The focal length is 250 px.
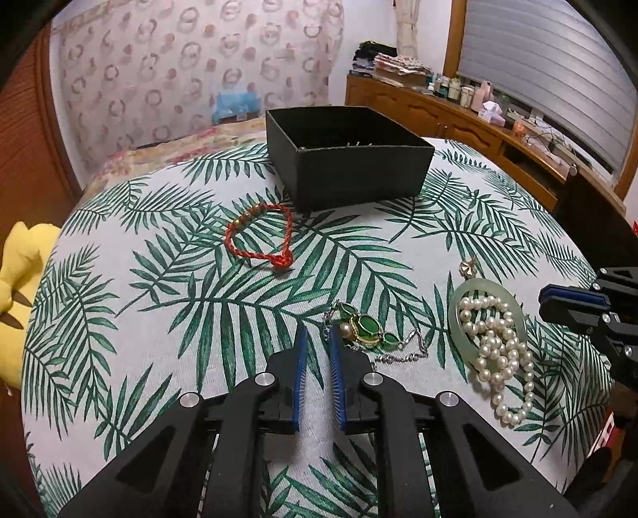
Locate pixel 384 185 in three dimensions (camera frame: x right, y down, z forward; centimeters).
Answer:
(5.6, -7.4, 19.8)

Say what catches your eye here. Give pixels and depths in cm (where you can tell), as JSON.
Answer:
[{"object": "palm-leaf tablecloth", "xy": [159, 318], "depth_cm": 12.9}, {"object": "green-stone bracelet", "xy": [365, 328]}, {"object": "red cord bracelet", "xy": [259, 238]}, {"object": "black box", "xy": [351, 175], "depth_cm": 17.9}]

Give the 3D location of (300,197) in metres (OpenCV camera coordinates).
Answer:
(-0.014, -0.056, 0.181)

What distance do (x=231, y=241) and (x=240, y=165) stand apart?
0.122m

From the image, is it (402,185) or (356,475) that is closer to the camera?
(356,475)

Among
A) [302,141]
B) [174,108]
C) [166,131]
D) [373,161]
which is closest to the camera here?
[373,161]

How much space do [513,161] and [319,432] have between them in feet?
4.570

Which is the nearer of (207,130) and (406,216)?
(406,216)

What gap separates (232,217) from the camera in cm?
19.0

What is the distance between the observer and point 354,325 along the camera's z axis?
0.438ft

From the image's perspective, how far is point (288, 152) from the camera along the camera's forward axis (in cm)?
17.3

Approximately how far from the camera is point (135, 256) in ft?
0.520

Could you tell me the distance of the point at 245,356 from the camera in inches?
4.80

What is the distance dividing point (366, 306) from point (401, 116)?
1728 millimetres

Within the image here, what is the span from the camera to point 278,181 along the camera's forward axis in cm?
22.5

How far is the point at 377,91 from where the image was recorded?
1466mm

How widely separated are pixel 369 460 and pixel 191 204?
237 mm

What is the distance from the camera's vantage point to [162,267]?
0.153 metres
